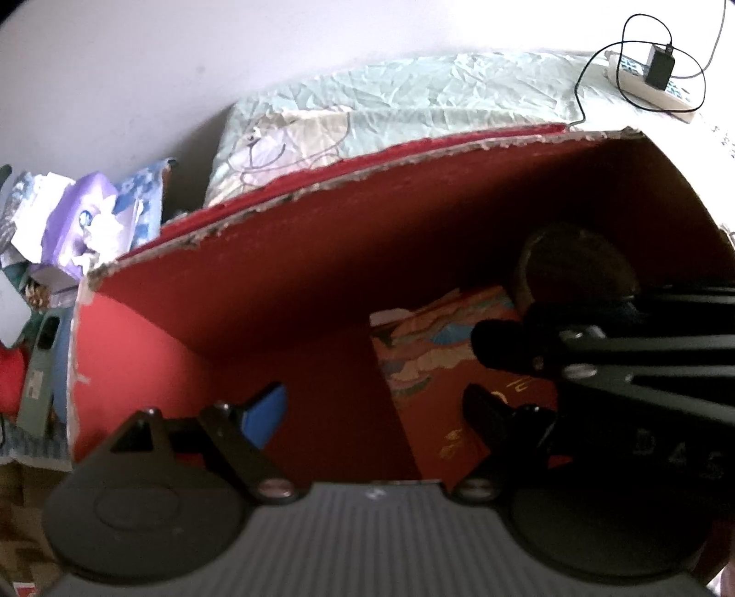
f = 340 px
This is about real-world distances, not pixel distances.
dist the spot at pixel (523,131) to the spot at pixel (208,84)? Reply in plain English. The Euclidean distance from the spot at pixel (523,131) to the spot at pixel (208,84) measures 480 mm.
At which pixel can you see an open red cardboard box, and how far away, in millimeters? (322,188), 121 mm
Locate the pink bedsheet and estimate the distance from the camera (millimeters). I can't see the pink bedsheet here.
